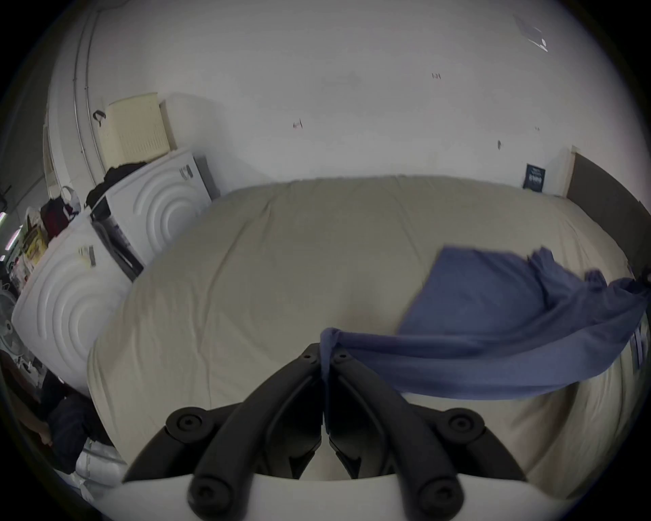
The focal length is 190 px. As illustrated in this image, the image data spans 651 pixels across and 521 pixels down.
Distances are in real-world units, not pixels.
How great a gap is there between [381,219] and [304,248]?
202mm

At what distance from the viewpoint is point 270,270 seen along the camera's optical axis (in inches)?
14.98

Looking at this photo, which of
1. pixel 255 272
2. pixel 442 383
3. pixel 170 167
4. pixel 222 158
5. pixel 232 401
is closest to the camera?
pixel 442 383

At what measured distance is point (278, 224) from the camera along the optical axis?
1.704 ft

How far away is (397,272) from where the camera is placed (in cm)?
32.4

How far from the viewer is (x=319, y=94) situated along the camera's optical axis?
2.141ft

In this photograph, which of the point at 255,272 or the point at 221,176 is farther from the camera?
the point at 221,176

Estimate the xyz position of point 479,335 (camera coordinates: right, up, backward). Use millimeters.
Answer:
(205, -99, -190)

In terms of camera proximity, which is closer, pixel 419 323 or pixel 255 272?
pixel 419 323

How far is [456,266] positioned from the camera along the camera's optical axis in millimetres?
299

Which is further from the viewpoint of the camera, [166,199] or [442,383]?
[166,199]

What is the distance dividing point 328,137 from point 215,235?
67.0 cm

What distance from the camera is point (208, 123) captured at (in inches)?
30.97

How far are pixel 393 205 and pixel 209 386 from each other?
1.890 feet

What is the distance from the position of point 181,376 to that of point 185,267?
12.70 inches

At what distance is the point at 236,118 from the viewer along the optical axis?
0.769 meters

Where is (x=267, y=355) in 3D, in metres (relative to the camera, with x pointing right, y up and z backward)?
(-0.084, -0.135, -0.248)

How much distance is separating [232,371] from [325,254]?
273mm

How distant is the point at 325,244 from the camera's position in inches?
16.33

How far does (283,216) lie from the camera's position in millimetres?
551

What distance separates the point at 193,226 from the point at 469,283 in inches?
34.85

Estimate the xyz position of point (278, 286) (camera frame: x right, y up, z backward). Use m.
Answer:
(-0.085, -0.046, -0.344)

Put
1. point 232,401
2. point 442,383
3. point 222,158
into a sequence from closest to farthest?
point 442,383 → point 232,401 → point 222,158
